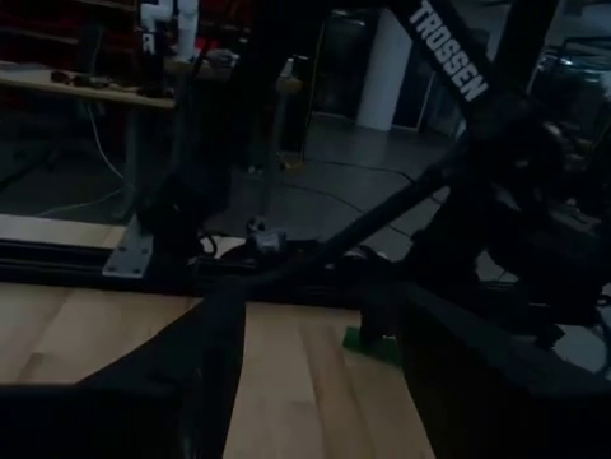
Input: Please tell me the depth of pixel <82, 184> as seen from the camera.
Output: 278.9 centimetres
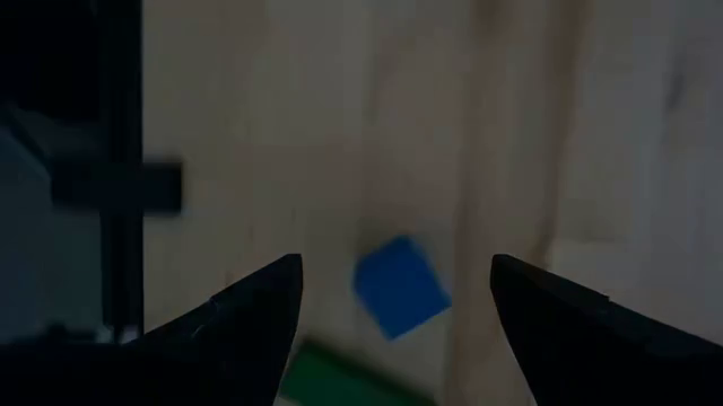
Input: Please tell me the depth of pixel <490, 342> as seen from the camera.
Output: 18.1 centimetres
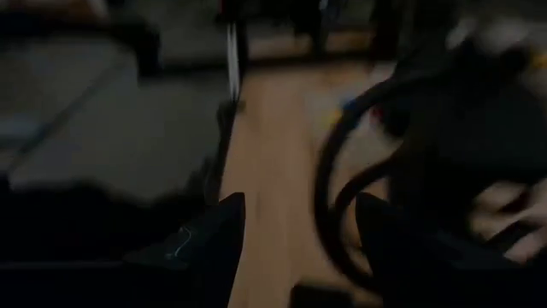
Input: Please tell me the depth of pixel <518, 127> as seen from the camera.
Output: 13.0 centimetres
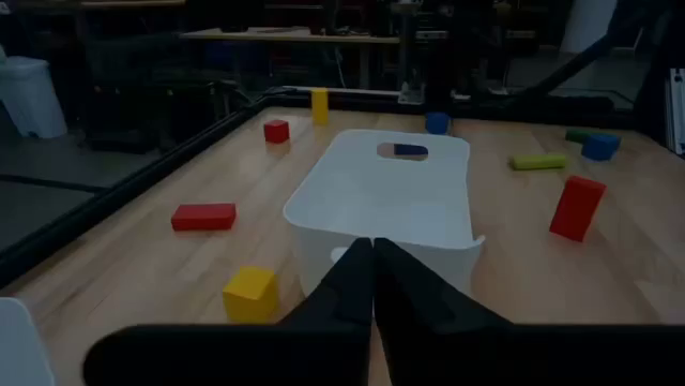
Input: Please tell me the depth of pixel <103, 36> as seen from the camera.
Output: 287.5 centimetres
